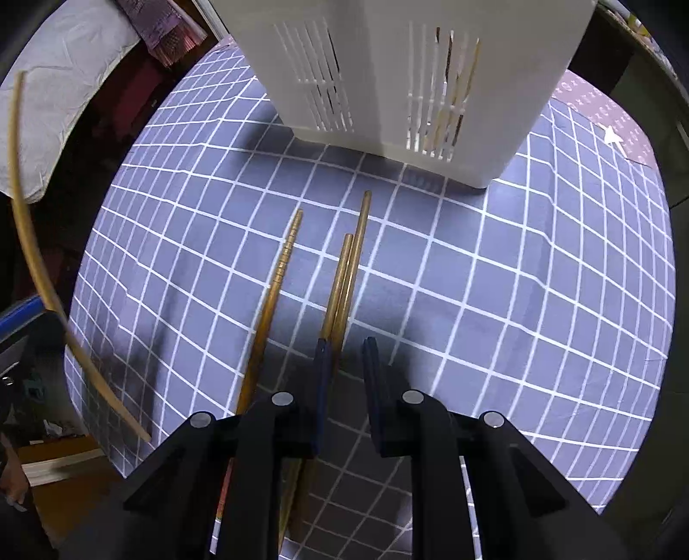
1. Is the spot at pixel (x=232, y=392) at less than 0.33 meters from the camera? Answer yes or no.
yes
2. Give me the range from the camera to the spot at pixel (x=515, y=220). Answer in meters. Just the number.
0.127
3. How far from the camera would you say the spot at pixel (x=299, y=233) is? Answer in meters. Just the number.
0.148
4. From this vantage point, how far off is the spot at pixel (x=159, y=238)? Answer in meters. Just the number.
0.170
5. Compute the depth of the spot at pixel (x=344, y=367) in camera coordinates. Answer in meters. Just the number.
0.132
